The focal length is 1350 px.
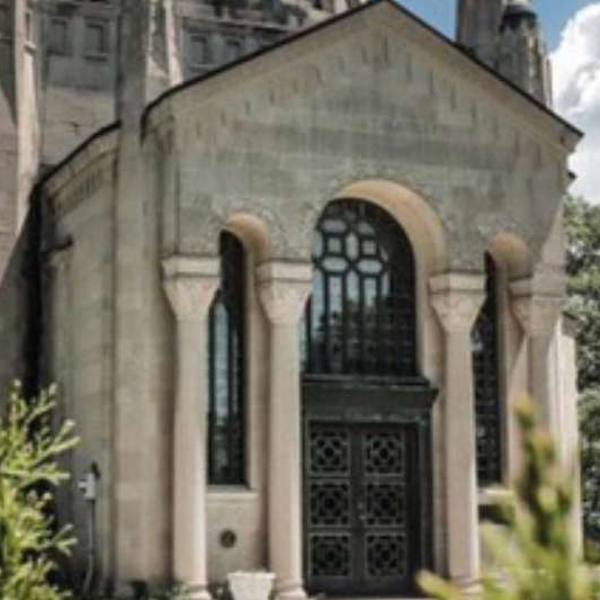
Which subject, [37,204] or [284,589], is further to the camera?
[37,204]

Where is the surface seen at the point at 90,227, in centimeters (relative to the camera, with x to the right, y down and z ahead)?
(-384, -132, 2461)

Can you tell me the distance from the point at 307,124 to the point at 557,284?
6.02 metres

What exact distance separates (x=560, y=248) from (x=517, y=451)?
13.3 ft

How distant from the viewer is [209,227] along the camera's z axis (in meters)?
23.0

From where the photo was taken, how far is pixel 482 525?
25.4 metres

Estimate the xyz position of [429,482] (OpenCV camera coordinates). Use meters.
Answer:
(2.37, 3.34, 24.95)

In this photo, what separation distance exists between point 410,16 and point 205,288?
660 cm

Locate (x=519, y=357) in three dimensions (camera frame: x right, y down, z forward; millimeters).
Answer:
(4244, 1108, 26397)

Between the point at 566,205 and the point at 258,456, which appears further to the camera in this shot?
the point at 566,205

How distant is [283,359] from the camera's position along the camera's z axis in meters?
23.3

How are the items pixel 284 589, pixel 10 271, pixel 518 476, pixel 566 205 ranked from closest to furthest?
pixel 518 476
pixel 284 589
pixel 10 271
pixel 566 205

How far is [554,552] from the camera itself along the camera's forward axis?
9.28 ft

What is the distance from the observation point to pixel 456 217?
2504 centimetres

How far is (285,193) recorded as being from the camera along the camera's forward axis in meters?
23.7

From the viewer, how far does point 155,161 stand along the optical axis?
23.3m

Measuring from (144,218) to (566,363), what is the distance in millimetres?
10288

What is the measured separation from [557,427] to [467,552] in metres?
4.14

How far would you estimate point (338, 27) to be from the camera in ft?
80.2

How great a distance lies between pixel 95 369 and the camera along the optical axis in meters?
23.7

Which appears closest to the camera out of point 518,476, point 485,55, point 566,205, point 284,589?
point 518,476

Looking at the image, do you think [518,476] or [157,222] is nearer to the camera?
[518,476]

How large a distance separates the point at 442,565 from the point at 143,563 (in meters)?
5.53
